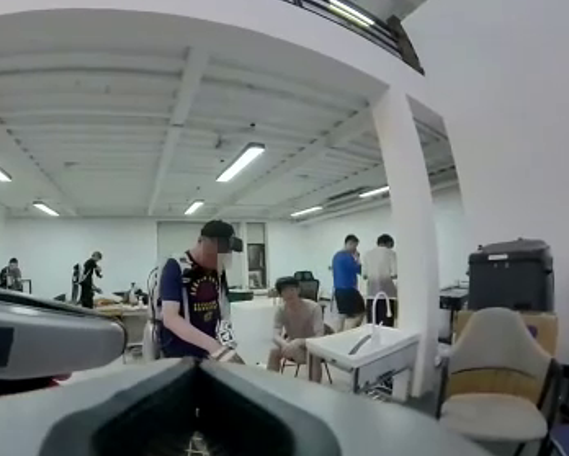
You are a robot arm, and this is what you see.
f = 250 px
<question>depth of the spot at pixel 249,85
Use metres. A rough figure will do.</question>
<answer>2.0 metres from the camera.</answer>
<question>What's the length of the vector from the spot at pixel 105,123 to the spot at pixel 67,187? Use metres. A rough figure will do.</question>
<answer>They're about 2.3 metres apart.</answer>
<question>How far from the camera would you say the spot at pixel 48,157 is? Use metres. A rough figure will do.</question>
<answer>The spot at pixel 48,157 sits about 2.1 metres away.</answer>
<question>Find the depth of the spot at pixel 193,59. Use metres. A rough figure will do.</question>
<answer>1.4 metres.</answer>
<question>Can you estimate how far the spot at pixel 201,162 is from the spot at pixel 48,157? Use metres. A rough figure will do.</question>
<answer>I'd say 2.2 metres.</answer>
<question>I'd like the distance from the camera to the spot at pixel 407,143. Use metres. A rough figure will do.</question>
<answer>Roughly 1.9 metres from the viewpoint.</answer>
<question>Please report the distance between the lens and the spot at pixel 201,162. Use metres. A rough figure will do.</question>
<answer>3.4 metres from the camera.</answer>
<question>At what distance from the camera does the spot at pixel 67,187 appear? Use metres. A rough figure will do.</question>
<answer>3.1 metres, roughly.</answer>
